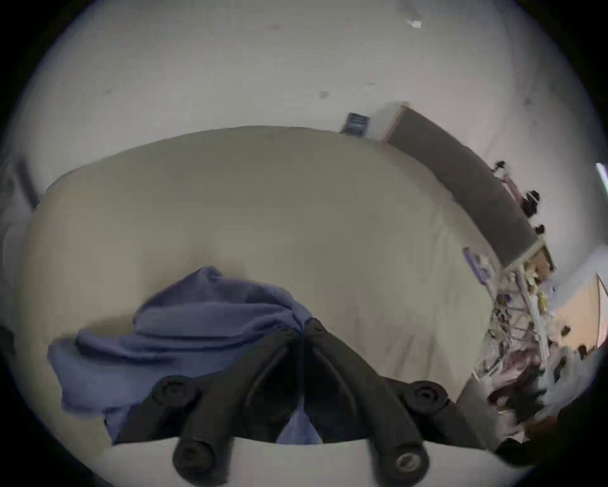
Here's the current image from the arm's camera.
Operator: From the camera, how far is the spot at pixel [428, 219]? Roughly is fine. Don't use digits.
Robot: fifty-six centimetres
Operator: What is the depth value of the spot at pixel [265, 183]? Roughly is fine. Don't use digits.
Robot: forty-one centimetres
Operator: Would the spot at pixel [161, 206] be farther from the viewpoint than the spot at pixel [271, 171]? Answer yes or no.
Robot: no
Operator: Which is at a greater distance from the camera, the spot at pixel [226, 159] or the spot at pixel [244, 195]?
Robot: the spot at pixel [226, 159]
Operator: Quick one: depth of the spot at pixel [173, 186]? Roughly is fine. Don't use digits.
Robot: thirty-three centimetres
Operator: distance the spot at pixel [271, 171] and the spot at pixel [173, 186]
Roughly is fine. Don't use digits.
Robot: twenty-five centimetres
Operator: need distance the spot at pixel [265, 183] to the spot at pixel [428, 219]
Roughly is fine. Don't use digits.
Robot: fifty-seven centimetres
